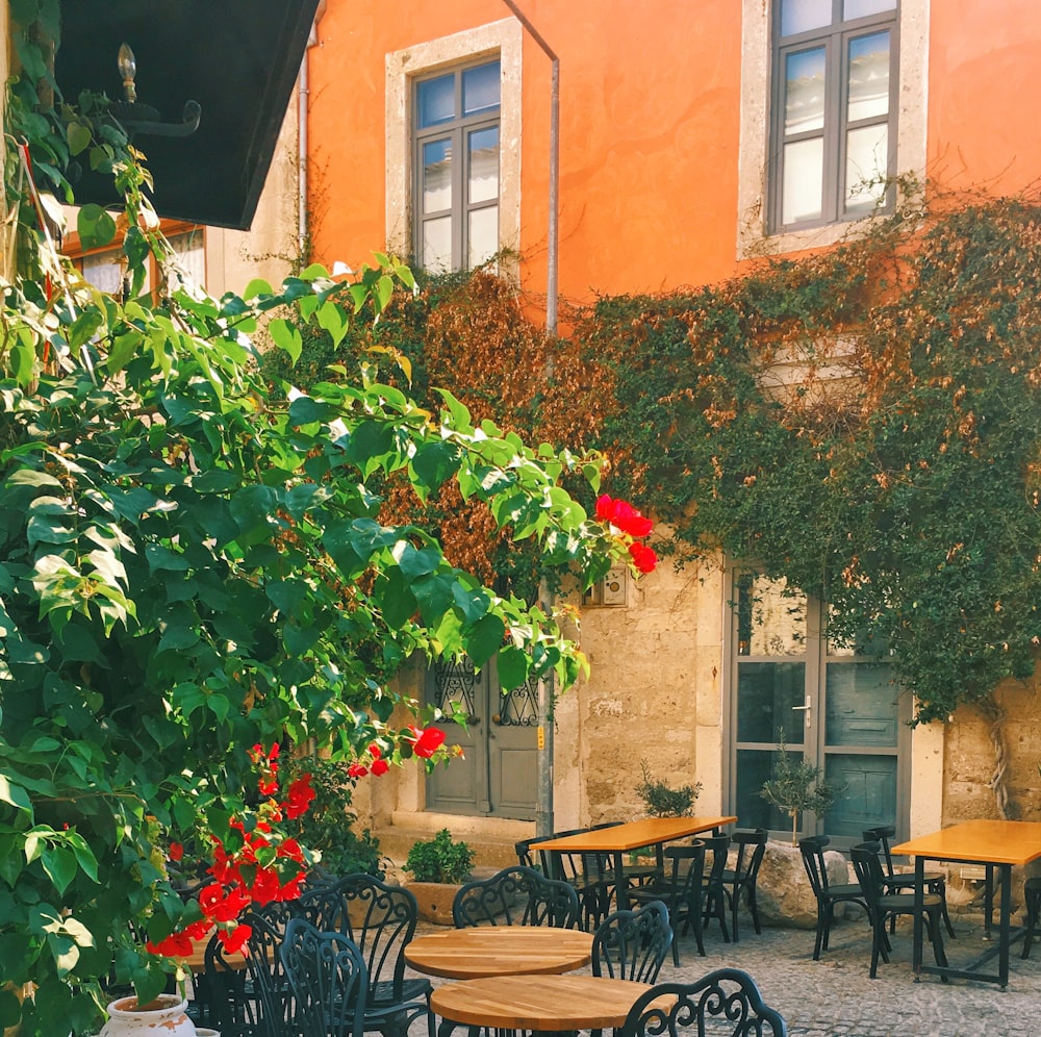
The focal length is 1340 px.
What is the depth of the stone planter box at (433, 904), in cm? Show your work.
Endpoints: (405, 885), (462, 885)
True size: about 37.9 cm
Size in pixels = 462 - 405 = 57 px
Distance from the camera = focal length * true size / size in pixels = 1340 * 37.9 / 57 = 891.0 cm
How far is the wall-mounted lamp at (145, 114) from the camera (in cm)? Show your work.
Endpoints: (117, 58), (199, 126)
True size: about 26.6 cm
Size in pixels = sqrt((199 - 117)^2 + (126 - 58)^2) = 107 px
Distance from the camera = focal length * true size / size in pixels = 1340 * 26.6 / 107 = 333.1 cm
